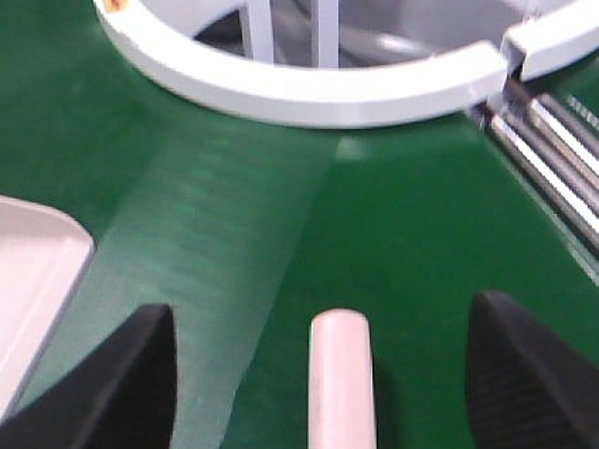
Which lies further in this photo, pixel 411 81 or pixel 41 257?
pixel 411 81

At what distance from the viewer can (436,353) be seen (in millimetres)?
495

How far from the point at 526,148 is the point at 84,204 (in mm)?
384

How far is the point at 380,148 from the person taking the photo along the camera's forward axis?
61.7 centimetres

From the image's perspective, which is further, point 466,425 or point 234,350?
point 234,350

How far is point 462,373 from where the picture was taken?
485 mm

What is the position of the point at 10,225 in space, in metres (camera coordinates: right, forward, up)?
(-0.226, 0.558, -0.001)

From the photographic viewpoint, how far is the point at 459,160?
1.986 feet

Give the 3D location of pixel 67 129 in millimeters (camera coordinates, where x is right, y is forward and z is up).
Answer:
(-215, 651, 88)

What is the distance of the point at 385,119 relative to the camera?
0.624 m

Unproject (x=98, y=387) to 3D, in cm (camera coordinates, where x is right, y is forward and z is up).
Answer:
(-2.5, 9.0, -2.0)

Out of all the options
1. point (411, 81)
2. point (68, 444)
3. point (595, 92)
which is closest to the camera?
point (68, 444)

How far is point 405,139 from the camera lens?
62.2 cm

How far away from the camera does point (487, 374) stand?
0.106m

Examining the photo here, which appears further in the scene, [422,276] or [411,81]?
[411,81]

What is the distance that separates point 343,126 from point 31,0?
40.6 cm

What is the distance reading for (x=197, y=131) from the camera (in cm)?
64.0

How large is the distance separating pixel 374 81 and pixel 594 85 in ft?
0.726

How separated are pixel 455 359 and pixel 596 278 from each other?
131 mm

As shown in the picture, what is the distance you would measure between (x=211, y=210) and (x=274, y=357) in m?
0.145

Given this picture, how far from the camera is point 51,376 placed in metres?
0.499

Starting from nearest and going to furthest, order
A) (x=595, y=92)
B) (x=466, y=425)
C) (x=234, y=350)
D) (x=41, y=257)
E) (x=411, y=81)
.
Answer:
(x=466, y=425) < (x=234, y=350) < (x=41, y=257) < (x=411, y=81) < (x=595, y=92)

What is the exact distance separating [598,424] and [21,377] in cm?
48.1
